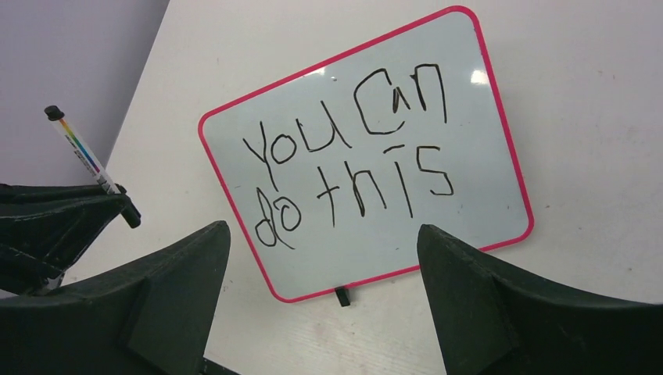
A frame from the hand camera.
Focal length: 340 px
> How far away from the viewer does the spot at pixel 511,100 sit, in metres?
0.476 metres
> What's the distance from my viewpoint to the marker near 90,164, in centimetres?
27.8 centimetres
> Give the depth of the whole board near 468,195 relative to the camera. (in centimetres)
39.8 centimetres
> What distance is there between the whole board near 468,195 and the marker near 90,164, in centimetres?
38.3 centimetres
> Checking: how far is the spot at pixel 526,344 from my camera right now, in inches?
2.7 inches
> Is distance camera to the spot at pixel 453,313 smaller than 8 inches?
yes
